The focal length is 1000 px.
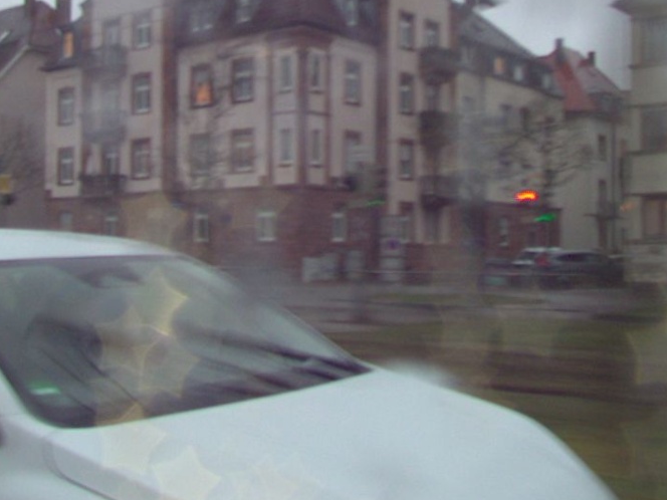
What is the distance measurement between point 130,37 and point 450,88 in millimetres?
18139

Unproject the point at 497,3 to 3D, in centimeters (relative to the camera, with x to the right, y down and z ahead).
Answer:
(307, -460, 1950)

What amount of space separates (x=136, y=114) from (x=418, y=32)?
15793 millimetres

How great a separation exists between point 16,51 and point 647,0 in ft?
134

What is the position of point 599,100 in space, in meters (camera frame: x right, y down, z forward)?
(19.23, -10.77, 76.13)

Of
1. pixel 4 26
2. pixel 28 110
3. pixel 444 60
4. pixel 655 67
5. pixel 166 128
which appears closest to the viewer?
pixel 655 67

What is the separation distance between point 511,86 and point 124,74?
24599mm

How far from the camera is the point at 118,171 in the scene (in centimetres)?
5342

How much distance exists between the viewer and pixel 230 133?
161 ft

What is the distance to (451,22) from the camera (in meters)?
57.3

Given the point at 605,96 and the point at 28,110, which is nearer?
the point at 28,110

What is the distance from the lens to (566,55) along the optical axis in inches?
3202

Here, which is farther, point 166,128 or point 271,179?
point 166,128

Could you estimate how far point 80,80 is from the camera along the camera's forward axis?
55.5 m

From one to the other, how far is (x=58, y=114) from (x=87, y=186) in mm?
6009

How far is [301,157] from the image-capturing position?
46477 mm

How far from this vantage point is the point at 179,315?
12.7 ft

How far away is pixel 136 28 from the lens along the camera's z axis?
53.0 metres

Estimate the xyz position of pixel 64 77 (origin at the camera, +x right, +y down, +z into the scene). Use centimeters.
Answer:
(-1571, -976, 5660)

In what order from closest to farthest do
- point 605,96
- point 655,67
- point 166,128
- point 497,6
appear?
point 497,6
point 655,67
point 166,128
point 605,96

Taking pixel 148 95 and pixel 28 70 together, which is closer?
pixel 148 95

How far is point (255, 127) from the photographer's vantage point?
48213mm

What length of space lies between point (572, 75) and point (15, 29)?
137 feet
